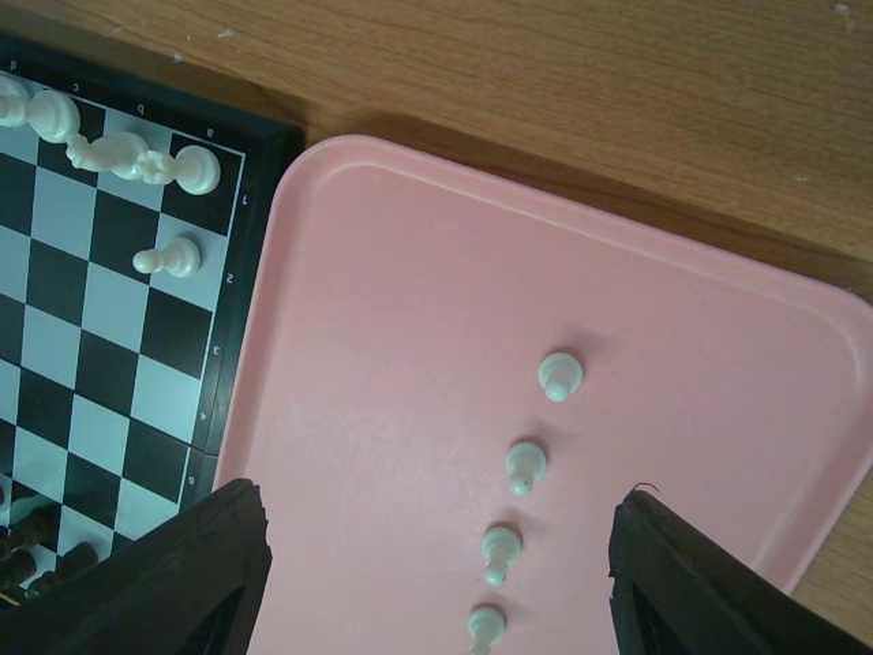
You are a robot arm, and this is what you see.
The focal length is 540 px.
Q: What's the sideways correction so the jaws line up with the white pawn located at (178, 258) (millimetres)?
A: 104 mm to the left
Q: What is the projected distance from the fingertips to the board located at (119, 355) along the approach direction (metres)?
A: ~0.131 m
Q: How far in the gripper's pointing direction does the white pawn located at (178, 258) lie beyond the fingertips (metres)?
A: ~0.125 m
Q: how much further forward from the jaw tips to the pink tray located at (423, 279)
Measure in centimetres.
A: ~12.0 cm
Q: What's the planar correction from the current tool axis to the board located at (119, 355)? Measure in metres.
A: 0.143 m to the left, 0.041 m down
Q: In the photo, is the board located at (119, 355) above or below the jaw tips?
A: above
